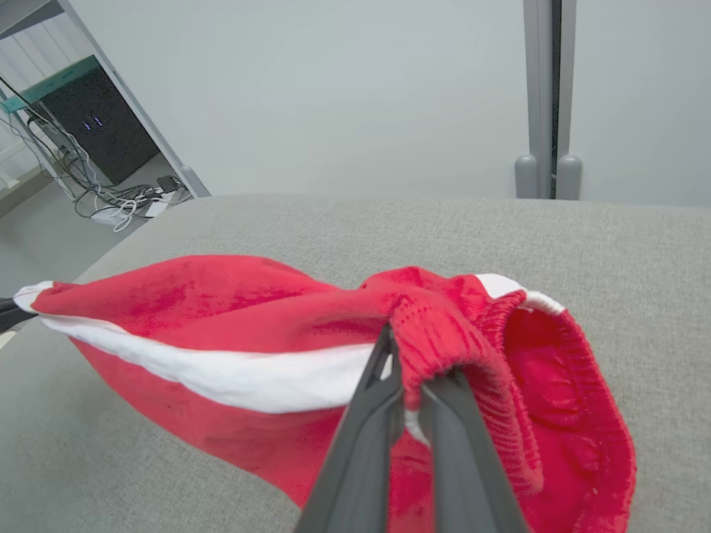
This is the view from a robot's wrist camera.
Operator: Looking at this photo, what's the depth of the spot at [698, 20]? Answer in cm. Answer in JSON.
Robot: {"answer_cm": 41.6}
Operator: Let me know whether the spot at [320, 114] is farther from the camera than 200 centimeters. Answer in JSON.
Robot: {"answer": false}
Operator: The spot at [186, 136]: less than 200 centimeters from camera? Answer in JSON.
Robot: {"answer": true}
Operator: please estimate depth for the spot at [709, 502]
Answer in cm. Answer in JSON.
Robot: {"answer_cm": 14.0}
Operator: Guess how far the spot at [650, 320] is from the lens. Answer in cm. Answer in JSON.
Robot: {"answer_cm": 21.7}
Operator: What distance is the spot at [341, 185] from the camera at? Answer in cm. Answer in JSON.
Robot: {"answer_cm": 92.8}
